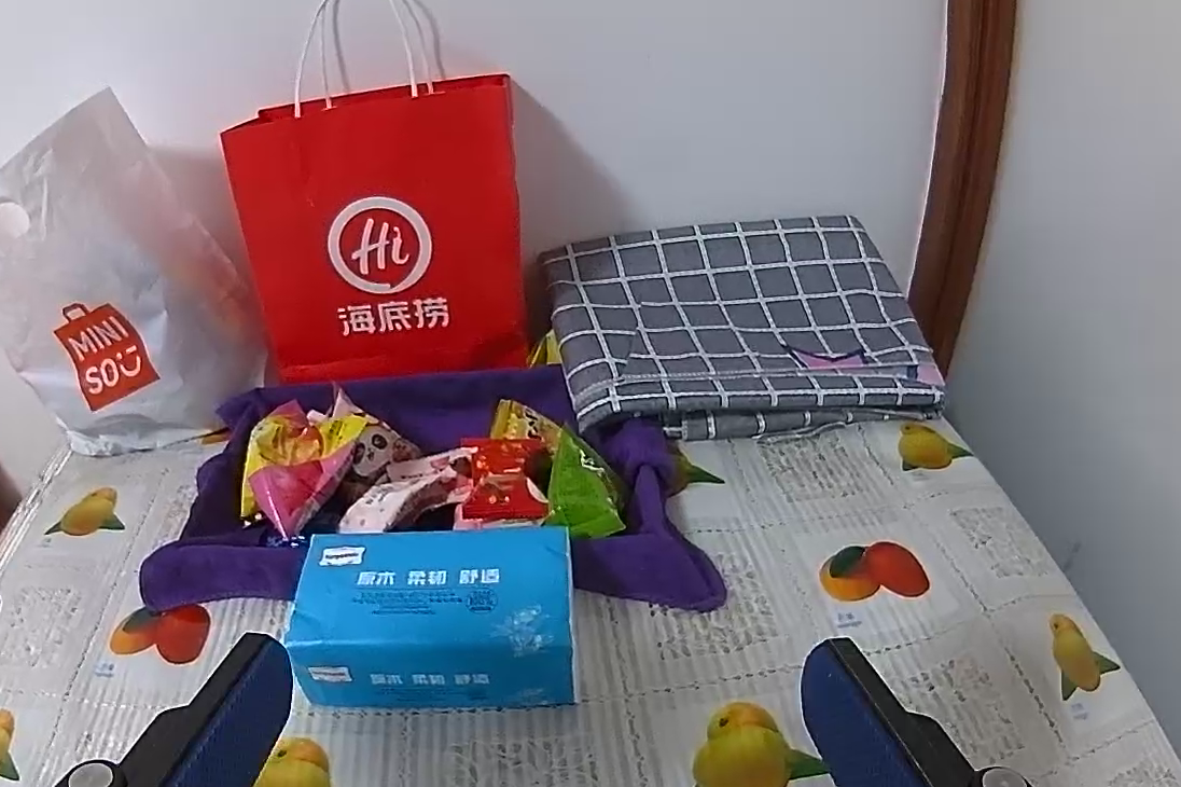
Quick one: depth of the blue tissue pack seen at (400,617) in cm?
roughly 33.0 centimetres

Would the blue tissue pack seen at (400,617) go between two walls 14 centimetres apart? (Y/N)
Y

